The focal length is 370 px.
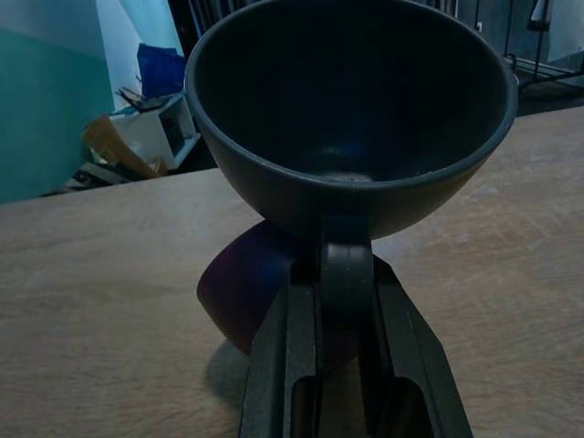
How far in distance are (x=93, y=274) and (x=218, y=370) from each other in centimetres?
14.4

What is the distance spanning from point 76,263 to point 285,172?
0.26 meters

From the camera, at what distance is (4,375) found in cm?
19.3

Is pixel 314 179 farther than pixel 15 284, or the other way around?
pixel 15 284

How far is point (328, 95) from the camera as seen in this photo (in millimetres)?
158

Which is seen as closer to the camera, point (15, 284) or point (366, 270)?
point (366, 270)

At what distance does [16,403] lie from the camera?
6.89 inches

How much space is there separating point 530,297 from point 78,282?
0.27 m

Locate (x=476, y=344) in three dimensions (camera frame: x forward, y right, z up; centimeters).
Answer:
(15.5, 7.8, -5.5)

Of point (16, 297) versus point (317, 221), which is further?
point (16, 297)

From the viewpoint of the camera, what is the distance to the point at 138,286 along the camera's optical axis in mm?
239

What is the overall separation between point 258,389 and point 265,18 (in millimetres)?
118

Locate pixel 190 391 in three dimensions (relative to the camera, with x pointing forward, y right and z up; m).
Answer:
(0.162, -0.045, -0.078)

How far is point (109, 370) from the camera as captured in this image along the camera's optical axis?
0.18m

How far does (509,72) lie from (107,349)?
21.5 centimetres

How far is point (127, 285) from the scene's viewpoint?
0.793ft

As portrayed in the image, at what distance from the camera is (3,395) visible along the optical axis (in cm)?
18.1

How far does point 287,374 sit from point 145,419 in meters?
0.12

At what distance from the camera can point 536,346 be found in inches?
5.85

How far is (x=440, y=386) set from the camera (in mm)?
65

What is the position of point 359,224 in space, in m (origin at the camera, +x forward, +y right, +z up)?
(0.084, 0.015, -0.002)

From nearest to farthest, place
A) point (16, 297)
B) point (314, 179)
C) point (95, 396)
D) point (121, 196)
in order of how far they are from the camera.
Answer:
point (314, 179), point (95, 396), point (16, 297), point (121, 196)

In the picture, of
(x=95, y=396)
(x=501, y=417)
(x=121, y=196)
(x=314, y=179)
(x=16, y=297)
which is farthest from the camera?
(x=121, y=196)
